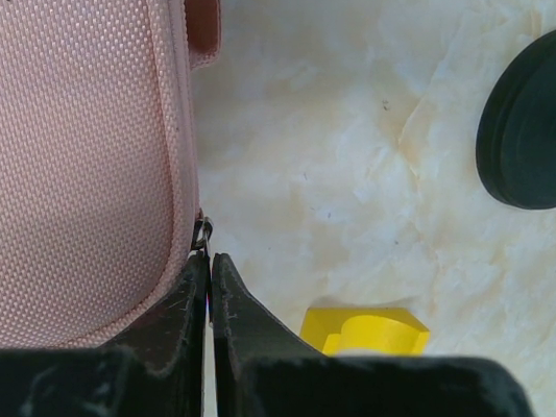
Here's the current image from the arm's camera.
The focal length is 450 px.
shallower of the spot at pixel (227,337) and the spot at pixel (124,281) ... The spot at pixel (227,337)
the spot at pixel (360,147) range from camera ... 10 inches
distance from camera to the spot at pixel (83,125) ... 4 inches
